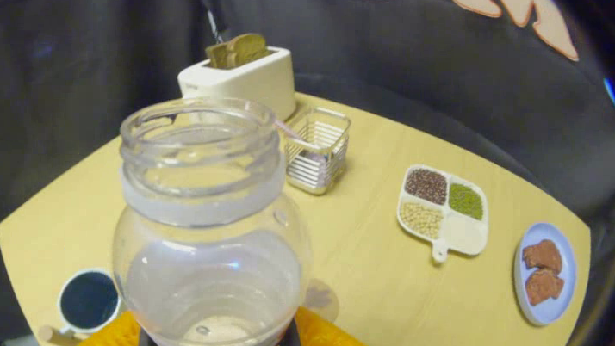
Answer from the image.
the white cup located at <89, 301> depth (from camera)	7.8 in
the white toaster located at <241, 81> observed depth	17.4 in
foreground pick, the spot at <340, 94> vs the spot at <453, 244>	the spot at <453, 244>
